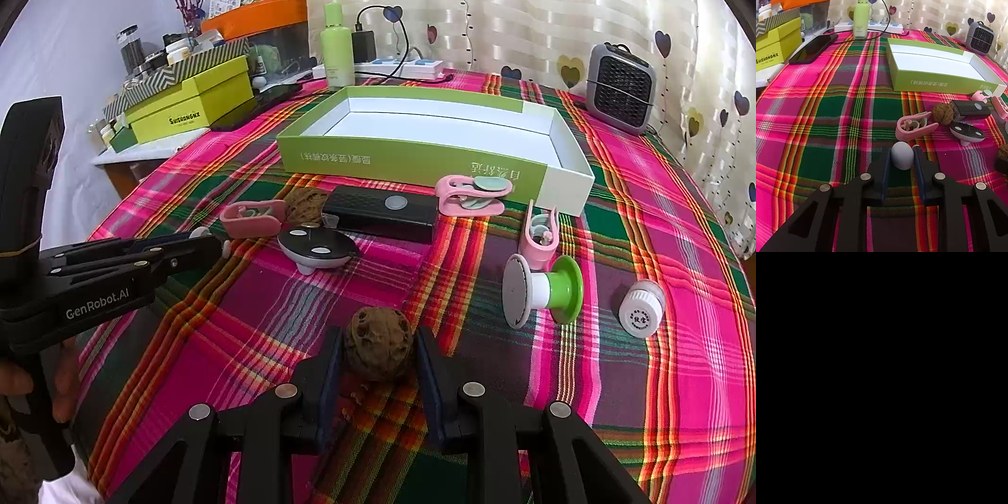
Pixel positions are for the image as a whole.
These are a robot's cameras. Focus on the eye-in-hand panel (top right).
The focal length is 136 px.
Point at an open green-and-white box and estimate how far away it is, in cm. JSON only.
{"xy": [937, 83], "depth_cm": 19.1}
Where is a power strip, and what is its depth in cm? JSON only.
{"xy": [880, 27], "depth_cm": 39.7}
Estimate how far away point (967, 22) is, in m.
0.503
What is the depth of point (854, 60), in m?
0.244
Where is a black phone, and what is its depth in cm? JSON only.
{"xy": [814, 49], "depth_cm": 24.7}
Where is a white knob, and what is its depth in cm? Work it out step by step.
Location: (902, 158)
Opposite edges: (902, 141), (902, 170)
Span in pixels = 170 - 141 = 29 px
True span: about 2.5 cm
Depth = focal length * true span / span in pixels = 136 * 2.5 / 29 = 11.7 cm
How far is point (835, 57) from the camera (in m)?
0.246
